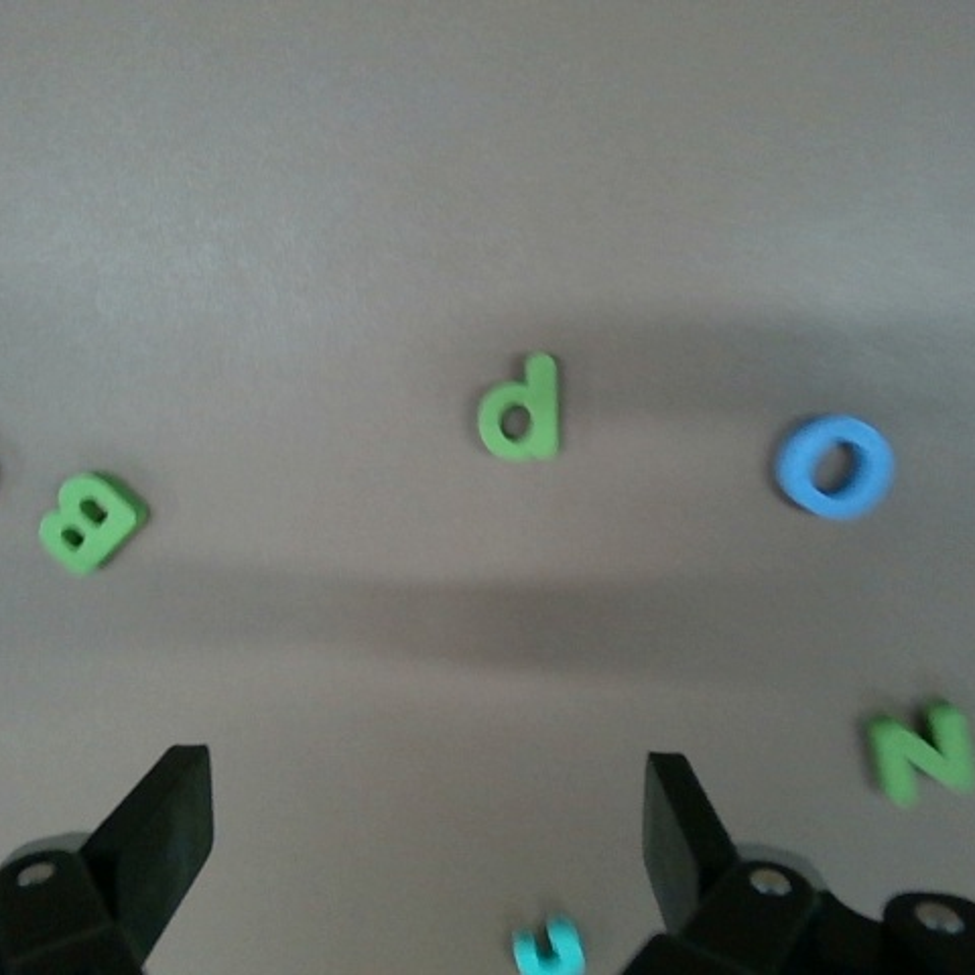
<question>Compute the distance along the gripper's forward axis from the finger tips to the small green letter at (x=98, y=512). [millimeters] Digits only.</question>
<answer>104</answer>
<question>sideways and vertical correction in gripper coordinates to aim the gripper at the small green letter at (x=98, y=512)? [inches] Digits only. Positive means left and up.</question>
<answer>(4.6, 1.9)</answer>
